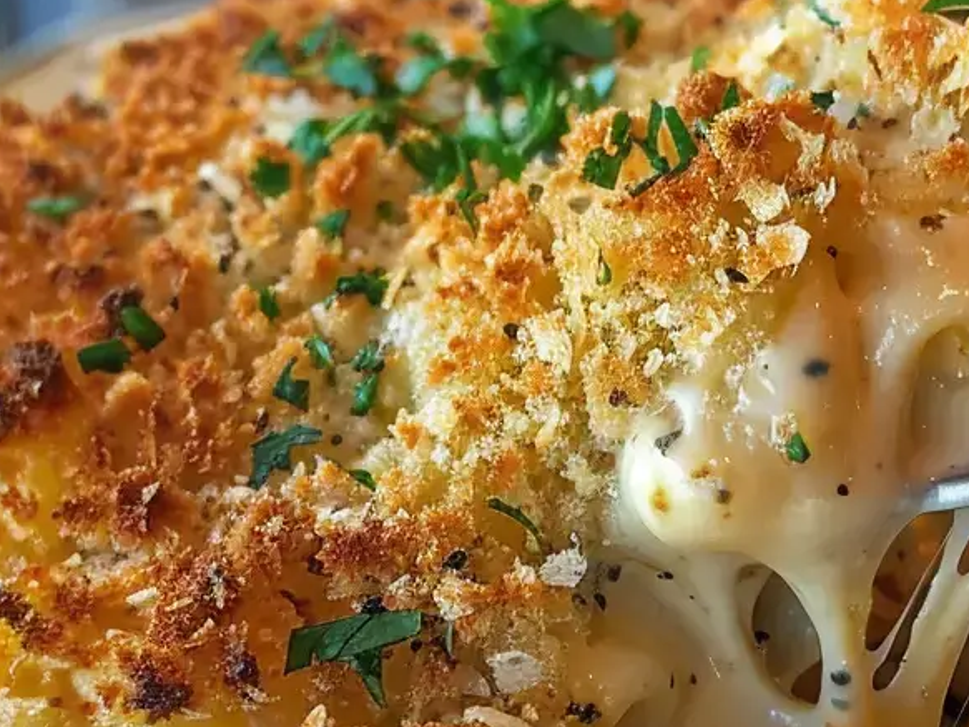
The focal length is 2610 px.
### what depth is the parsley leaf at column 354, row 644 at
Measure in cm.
Approximately 20 cm

